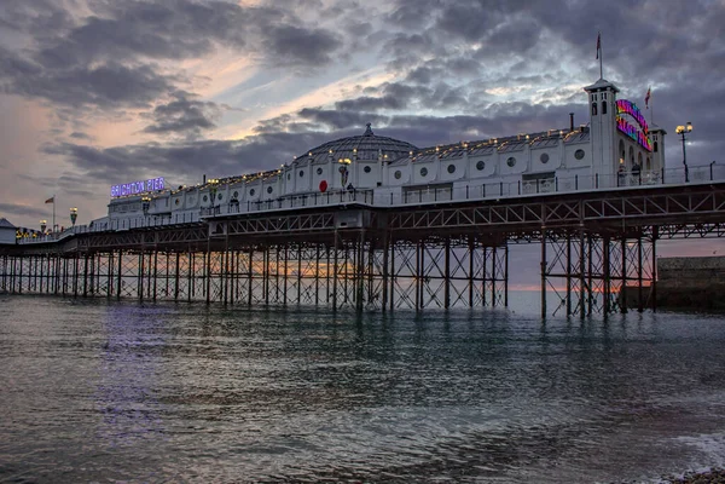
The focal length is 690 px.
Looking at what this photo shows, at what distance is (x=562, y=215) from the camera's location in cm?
5716

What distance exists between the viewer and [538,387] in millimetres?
19969

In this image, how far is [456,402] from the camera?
687 inches

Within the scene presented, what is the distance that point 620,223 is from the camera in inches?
2087

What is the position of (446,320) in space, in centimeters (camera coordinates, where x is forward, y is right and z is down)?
(5591, 685, 636)

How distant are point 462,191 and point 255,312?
22.2 metres

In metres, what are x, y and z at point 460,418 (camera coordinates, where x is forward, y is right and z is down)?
(15.59, 2.24, 4.00)

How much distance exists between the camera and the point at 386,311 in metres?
66.4

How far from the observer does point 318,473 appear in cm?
1116

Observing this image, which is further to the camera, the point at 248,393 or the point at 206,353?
the point at 206,353

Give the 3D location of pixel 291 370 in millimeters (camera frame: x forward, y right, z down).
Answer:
(23016, -2374, 4322)

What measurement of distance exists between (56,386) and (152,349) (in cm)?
1039

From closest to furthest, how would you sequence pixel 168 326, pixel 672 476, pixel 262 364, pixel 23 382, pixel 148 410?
pixel 672 476 → pixel 148 410 → pixel 23 382 → pixel 262 364 → pixel 168 326

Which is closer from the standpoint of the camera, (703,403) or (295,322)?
(703,403)

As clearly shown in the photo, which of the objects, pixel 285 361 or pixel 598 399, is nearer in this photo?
pixel 598 399

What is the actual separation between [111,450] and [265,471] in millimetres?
3058

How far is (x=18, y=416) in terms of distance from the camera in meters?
14.8

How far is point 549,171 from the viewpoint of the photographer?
57.7 m

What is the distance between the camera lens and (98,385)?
19094 mm

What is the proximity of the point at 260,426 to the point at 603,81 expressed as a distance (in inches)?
1956

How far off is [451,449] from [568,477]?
7.75ft

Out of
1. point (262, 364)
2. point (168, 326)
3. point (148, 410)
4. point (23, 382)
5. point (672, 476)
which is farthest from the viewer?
point (168, 326)

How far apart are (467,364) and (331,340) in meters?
10.7
